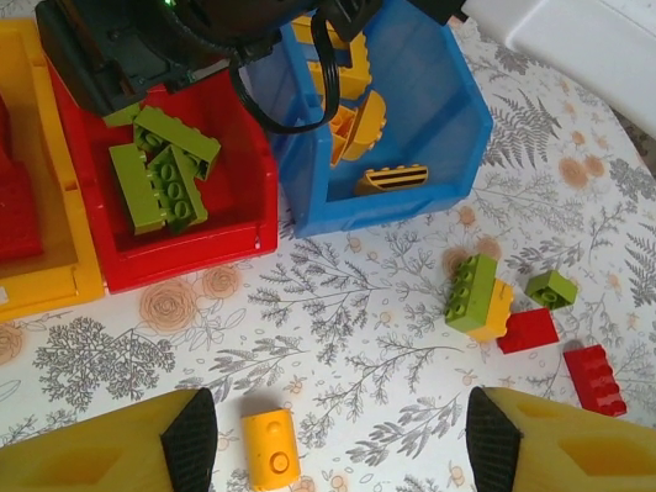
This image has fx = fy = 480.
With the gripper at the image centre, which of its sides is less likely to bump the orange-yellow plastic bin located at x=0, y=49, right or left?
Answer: Right
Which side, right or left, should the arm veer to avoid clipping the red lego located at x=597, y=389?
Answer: Left
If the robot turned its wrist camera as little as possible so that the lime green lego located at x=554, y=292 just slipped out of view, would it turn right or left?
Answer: Left
